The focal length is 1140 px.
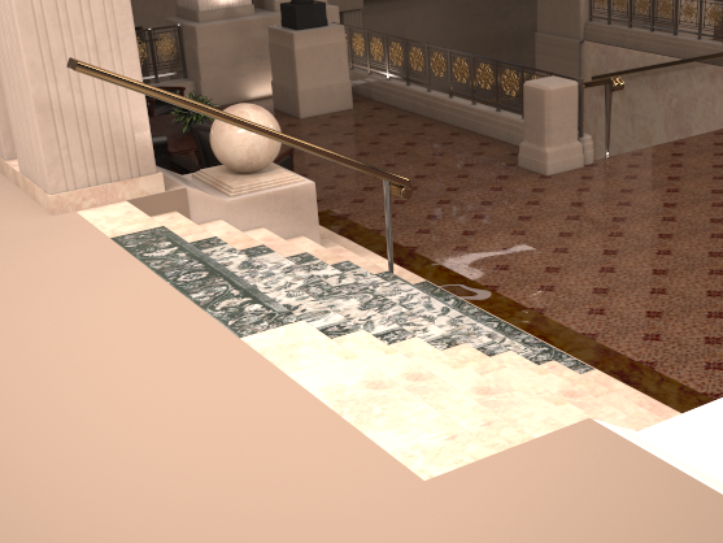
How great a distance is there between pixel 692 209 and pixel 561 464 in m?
5.97

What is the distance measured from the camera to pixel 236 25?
14181 millimetres

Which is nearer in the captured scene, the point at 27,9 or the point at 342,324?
the point at 342,324

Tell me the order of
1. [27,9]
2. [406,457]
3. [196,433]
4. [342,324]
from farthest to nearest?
[27,9], [342,324], [196,433], [406,457]

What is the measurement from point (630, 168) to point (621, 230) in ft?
5.79

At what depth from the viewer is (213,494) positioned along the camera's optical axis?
4038mm

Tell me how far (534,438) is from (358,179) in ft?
21.9

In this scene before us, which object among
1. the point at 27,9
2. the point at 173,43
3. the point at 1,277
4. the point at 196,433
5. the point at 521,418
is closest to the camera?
the point at 196,433

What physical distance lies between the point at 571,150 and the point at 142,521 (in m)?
7.66

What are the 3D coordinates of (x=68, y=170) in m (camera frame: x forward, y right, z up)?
(7.26, -1.81, 0.61)

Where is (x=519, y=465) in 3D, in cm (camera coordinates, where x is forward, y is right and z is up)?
(406, 57, -70)

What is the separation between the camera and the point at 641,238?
897 centimetres

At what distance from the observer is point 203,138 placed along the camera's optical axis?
9788mm

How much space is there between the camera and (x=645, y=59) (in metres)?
15.8

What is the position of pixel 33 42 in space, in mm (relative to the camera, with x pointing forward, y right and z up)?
(6948, -1923, 1335)

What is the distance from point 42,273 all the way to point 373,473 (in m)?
2.91

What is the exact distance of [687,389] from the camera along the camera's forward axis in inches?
258

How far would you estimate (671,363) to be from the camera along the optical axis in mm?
6890

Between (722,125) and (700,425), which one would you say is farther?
(722,125)

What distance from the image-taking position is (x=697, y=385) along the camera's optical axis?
6597 millimetres

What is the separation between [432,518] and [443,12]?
2140 cm

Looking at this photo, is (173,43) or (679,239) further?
(173,43)

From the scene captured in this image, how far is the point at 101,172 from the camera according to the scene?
737 cm
